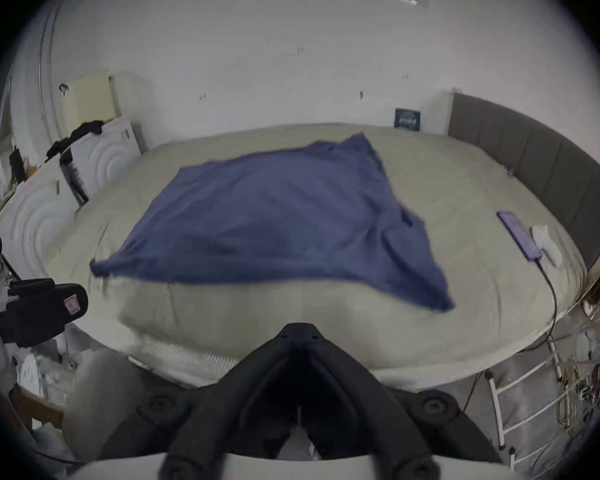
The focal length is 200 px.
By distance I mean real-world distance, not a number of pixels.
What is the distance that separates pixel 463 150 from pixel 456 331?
865 millimetres

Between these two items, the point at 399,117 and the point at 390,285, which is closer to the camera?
the point at 390,285

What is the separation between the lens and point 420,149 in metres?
0.606

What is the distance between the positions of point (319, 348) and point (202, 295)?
0.706ft

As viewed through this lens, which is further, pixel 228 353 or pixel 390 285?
pixel 390 285

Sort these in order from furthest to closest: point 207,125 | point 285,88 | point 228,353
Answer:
1. point 207,125
2. point 285,88
3. point 228,353

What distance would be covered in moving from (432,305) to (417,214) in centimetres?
19.6

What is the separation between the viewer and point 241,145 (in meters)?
0.718

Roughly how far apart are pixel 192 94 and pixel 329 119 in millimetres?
907

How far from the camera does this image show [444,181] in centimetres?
42.6

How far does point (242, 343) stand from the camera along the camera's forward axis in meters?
0.196

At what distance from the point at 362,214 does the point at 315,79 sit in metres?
1.010

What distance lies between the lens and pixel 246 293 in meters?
0.242

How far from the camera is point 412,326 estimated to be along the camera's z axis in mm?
195

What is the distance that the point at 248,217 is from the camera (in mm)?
350

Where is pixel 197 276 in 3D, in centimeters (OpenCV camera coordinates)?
(-14.9, 5.3, 25.8)

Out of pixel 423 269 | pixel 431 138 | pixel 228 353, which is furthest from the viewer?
pixel 431 138

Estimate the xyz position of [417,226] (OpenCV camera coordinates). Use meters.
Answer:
(0.205, -0.023, 0.305)

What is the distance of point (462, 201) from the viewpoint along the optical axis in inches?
14.36

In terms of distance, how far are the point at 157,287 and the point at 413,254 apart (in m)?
0.387

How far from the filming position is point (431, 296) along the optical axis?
211 millimetres

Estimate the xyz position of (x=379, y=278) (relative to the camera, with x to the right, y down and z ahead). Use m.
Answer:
(0.104, 0.050, 0.240)
